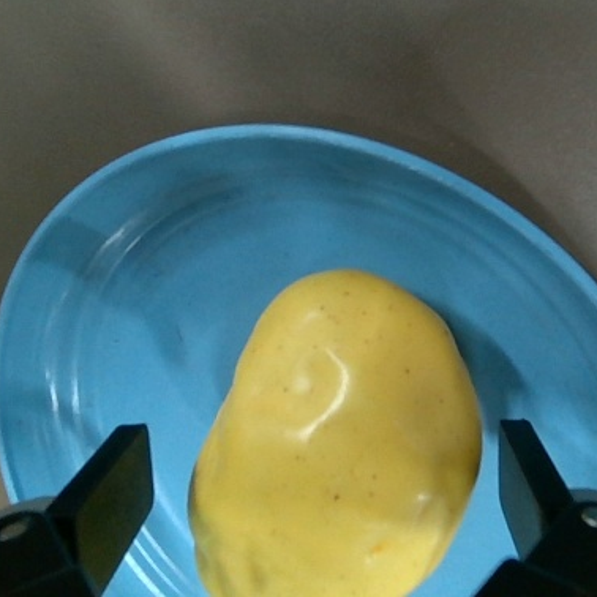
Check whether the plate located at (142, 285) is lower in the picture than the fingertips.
No.
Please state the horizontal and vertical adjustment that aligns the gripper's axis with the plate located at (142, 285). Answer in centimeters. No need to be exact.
You'd move 5 cm left and 4 cm up.
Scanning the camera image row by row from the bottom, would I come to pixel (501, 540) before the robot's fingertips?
Yes.
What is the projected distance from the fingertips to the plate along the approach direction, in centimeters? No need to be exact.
Something like 2 cm.
